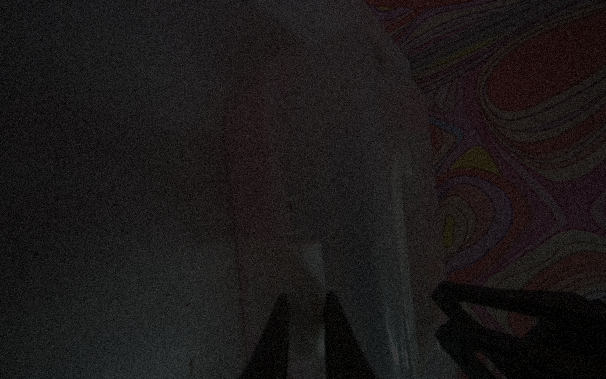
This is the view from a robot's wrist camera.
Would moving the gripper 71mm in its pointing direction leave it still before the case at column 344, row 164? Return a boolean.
False
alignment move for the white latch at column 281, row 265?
You'd go 10mm to the left and 12mm up.
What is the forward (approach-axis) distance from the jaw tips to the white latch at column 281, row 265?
12mm more.
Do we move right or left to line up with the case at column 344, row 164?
That's right.
